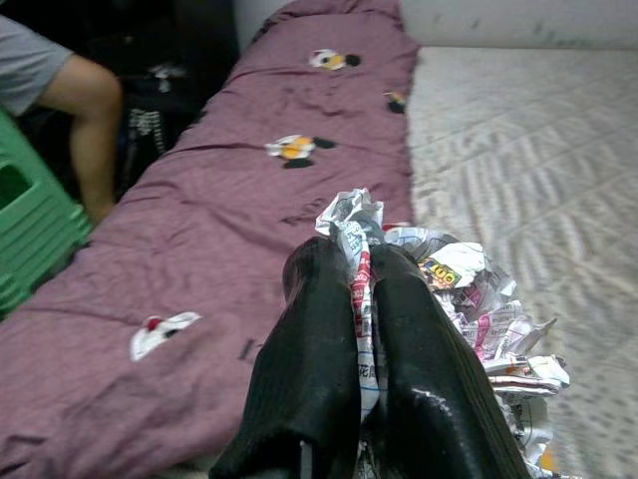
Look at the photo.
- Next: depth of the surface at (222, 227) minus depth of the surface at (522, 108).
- Approx. -314 millimeters
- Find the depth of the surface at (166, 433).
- Approx. 333 millimeters
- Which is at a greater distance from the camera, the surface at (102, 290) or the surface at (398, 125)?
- The surface at (398, 125)
